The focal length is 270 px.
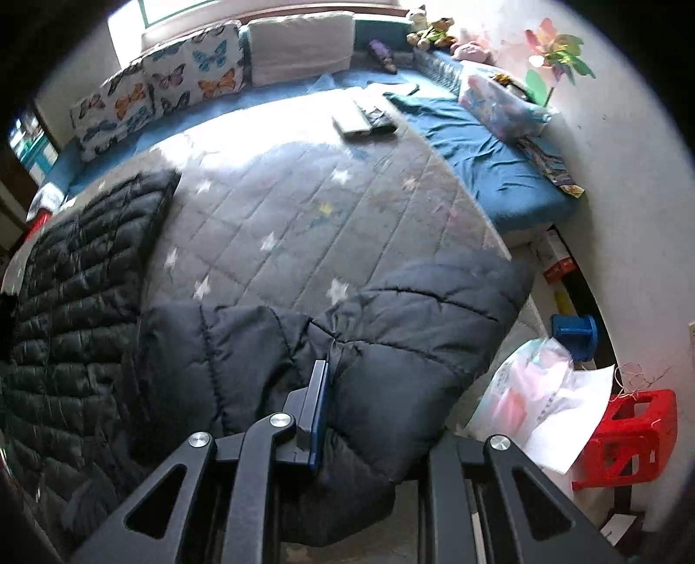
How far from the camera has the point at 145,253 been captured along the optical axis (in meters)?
0.22

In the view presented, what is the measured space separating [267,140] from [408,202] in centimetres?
20.5

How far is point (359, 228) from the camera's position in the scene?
25.3 centimetres

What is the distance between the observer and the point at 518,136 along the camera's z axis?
0.70 m

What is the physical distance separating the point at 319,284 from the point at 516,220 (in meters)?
0.69

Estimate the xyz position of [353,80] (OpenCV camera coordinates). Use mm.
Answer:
(23, -962, 875)

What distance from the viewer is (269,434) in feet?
0.23

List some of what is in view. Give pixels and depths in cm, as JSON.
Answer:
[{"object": "grey star-quilted mattress", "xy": [304, 208], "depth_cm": 25.1}]

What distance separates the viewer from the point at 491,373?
20.6cm

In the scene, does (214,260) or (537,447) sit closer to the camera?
(537,447)

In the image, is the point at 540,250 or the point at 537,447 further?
the point at 540,250

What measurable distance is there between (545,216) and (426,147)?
0.66 meters

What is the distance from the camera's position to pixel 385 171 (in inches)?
11.16

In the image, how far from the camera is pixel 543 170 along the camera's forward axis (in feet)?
2.23

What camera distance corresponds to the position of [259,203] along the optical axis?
0.826ft

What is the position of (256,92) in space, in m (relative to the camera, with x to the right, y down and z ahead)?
(-0.396, -0.898, 0.844)

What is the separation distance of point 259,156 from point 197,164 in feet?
0.30

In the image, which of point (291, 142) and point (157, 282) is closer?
point (157, 282)
